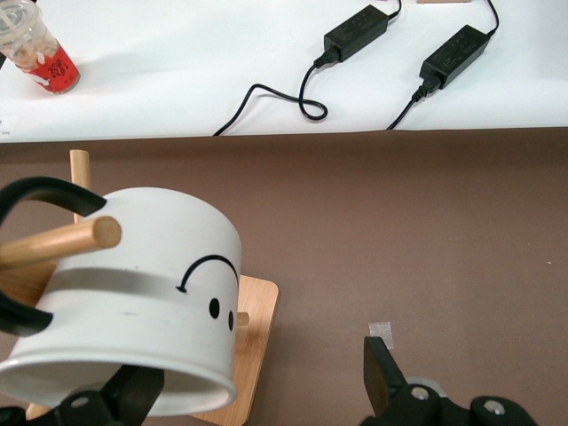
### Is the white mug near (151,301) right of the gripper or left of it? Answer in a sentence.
In the photo, the white mug near (151,301) is found to the left of the gripper.

